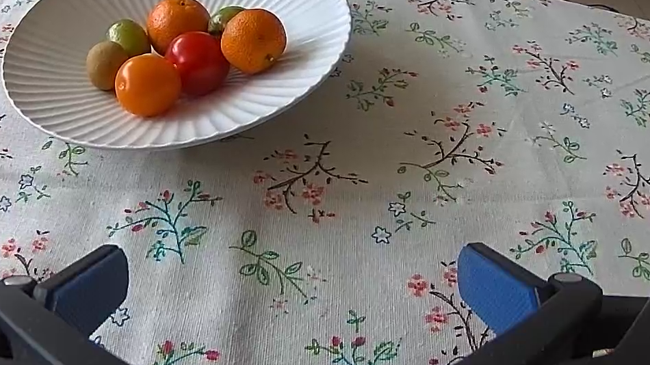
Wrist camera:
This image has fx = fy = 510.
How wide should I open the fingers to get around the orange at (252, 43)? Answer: ~3.6 cm
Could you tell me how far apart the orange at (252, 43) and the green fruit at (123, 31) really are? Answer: ~9.0 cm
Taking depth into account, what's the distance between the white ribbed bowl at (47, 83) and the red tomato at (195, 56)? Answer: ~9.0 cm
